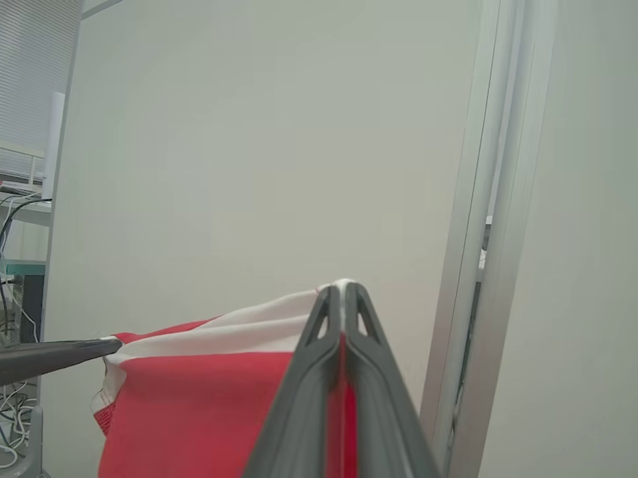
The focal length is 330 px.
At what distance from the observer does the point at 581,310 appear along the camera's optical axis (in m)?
0.282

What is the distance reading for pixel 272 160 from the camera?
0.469 m

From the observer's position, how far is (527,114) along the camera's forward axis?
320 millimetres

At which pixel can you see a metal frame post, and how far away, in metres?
[471, 266], 0.340 metres

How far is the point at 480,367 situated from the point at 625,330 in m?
0.131

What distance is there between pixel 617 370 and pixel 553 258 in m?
0.112

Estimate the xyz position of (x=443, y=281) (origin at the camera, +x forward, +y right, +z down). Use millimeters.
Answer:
(351, 138, 47)

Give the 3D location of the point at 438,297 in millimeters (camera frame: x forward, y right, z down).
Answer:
(353, 134, 65)

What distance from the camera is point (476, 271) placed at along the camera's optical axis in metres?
0.339

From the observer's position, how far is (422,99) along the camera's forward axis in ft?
1.225

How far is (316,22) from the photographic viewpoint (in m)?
0.445

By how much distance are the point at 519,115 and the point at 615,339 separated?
23.0cm

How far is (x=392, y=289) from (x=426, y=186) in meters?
0.125

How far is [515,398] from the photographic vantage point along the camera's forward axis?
0.984ft

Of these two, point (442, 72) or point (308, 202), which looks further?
point (308, 202)

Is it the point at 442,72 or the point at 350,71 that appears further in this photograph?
the point at 350,71

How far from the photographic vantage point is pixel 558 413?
277 millimetres

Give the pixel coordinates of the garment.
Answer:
[199, 412]

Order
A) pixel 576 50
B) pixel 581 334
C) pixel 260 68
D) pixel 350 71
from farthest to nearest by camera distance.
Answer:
1. pixel 260 68
2. pixel 350 71
3. pixel 576 50
4. pixel 581 334
